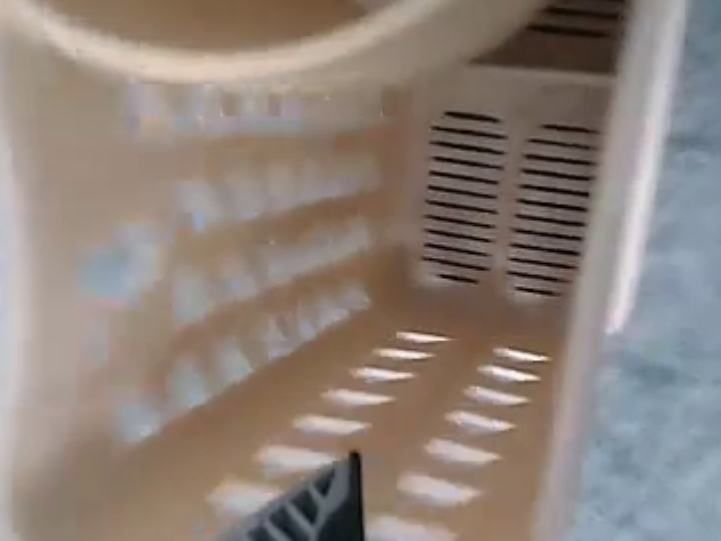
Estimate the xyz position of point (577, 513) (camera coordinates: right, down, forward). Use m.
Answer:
(0.058, 0.065, 0.238)

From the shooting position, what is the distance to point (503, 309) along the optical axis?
25.0cm

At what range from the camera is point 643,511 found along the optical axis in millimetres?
232

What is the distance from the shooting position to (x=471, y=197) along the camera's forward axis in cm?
25.0

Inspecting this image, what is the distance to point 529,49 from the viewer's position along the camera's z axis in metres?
0.236

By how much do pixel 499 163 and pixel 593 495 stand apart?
0.093 meters

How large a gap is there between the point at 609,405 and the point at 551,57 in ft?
0.298

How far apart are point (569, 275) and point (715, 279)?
42mm

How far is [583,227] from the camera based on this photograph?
0.242 meters

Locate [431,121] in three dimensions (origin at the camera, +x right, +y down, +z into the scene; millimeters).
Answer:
(19, -40, 248)

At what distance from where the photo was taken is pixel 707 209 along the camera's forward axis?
0.701ft

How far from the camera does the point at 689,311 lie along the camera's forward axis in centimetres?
21.9

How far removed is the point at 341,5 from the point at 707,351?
0.418 feet

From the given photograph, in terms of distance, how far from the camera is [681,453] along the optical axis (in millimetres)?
226

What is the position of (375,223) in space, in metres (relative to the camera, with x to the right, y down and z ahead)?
(0.004, -0.013, 0.254)

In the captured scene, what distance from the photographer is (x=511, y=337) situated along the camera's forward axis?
0.246 meters
